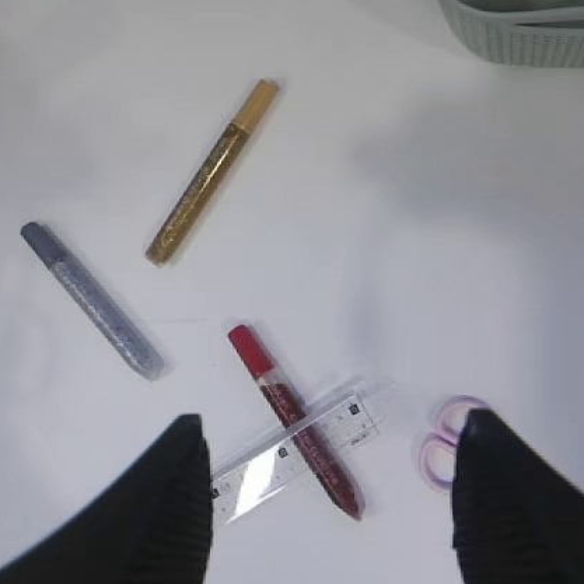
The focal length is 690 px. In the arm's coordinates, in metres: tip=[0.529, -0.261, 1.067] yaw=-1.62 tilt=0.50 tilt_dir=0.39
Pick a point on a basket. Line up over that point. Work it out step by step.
Basket: at (576, 23)
Going straight down, the gripper lands at: (426, 341)
Gap right in the image ≈ 0.071 m
Gap up in the image ≈ 0.146 m
Image right, in the arm's axes = (cos(yaw), sin(yaw)) = (cos(-1.62), sin(-1.62)) = (-0.049, -0.999)
Image up, in the arm's axes = (-sin(yaw), cos(yaw)) = (0.999, -0.049)
Move = gap right × image right + gap up × image up = 0.071 × (-0.049, -0.999) + 0.146 × (0.999, -0.049) = (0.142, -0.078) m
New position = tip + move = (0.529, -0.261) + (0.142, -0.078) = (0.671, -0.339) m
Distance to move = √(0.142² + (-0.078)²) = 0.162 m
Already lined up (within 0.02 m)? 0.162 ≥ 0.02, so no
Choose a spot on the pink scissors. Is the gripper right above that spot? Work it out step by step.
Pink scissors: at (451, 415)
Going straight down, the gripper lands at: (426, 341)
Gap right in the image ≈ 0.014 m
Gap up in the image ≈ -0.041 m
Image right, in the arm's axes = (cos(yaw), sin(yaw)) = (cos(-1.62), sin(-1.62)) = (-0.049, -0.999)
Image up, in the arm's axes = (-sin(yaw), cos(yaw)) = (0.999, -0.049)
Move = gap right × image right + gap up × image up = 0.014 × (-0.049, -0.999) + (-0.041) × (0.999, -0.049) = (-0.042, -0.012) m
New position = tip + move = (0.529, -0.261) + (-0.042, -0.012) = (0.487, -0.273) m
Distance to move = √((-0.042)² + (-0.012)²) = 0.044 m
Lined up (within 0.02 m)? 0.044 ≥ 0.02, so no
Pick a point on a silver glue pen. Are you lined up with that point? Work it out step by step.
Silver glue pen: at (66, 268)
Going straight down, the gripper lands at: (426, 341)
Gap right in the image ≈ -0.224 m
Gap up in the image ≈ 0.044 m
Image right, in the arm's axes = (cos(yaw), sin(yaw)) = (cos(-1.62), sin(-1.62)) = (-0.049, -0.999)
Image up, in the arm's axes = (-sin(yaw), cos(yaw)) = (0.999, -0.049)
Move = gap right × image right + gap up × image up = -0.224 × (-0.049, -0.999) + 0.044 × (0.999, -0.049) = (0.055, 0.222) m
New position = tip + move = (0.529, -0.261) + (0.055, 0.222) = (0.584, -0.039) m
Distance to move = √(0.055² + 0.222²) = 0.229 m
Lined up (within 0.02 m)? 0.229 ≥ 0.02, so no
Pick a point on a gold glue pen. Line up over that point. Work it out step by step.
Gold glue pen: at (193, 202)
Going straight down, the gripper lands at: (426, 341)
Gap right in the image ≈ -0.140 m
Gap up in the image ≈ 0.083 m
Image right, in the arm's axes = (cos(yaw), sin(yaw)) = (cos(-1.62), sin(-1.62)) = (-0.049, -0.999)
Image up, in the arm's axes = (-sin(yaw), cos(yaw)) = (0.999, -0.049)
Move = gap right × image right + gap up × image up = -0.140 × (-0.049, -0.999) + 0.083 × (0.999, -0.049) = (0.090, 0.136) m
New position = tip + move = (0.529, -0.261) + (0.090, 0.136) = (0.619, -0.125) m
Distance to move = √(0.090² + 0.136²) = 0.163 m
Already lined up (within 0.02 m)? 0.163 ≥ 0.02, so no
